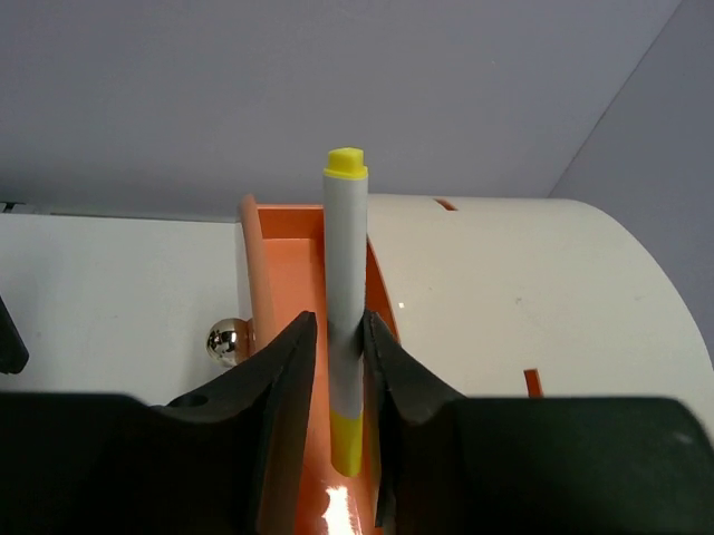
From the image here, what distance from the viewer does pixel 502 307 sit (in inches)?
7.65

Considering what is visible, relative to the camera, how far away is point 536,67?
481 mm

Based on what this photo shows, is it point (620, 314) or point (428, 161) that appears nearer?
point (620, 314)

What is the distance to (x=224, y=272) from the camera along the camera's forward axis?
0.490 meters

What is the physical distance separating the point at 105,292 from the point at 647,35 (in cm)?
63.5

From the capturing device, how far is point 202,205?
1.890 feet

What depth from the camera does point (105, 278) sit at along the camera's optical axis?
1.493 ft

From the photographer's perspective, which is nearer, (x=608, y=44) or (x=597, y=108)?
(x=608, y=44)

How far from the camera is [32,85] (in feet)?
1.421

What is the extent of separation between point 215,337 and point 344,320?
0.296 ft

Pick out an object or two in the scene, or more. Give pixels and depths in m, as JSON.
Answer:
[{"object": "small metal knob", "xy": [225, 340], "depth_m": 0.199}]

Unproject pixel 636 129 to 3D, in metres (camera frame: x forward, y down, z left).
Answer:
(0.493, -0.165, -0.318)

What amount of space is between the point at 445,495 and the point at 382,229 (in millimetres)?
172

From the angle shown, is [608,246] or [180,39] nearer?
[608,246]

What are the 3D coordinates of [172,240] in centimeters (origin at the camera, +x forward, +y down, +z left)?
(50.5, -3.9, 21.5)

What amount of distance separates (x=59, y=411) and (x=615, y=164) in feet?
1.997

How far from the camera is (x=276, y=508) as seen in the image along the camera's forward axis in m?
0.090

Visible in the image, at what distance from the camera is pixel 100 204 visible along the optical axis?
0.554 metres
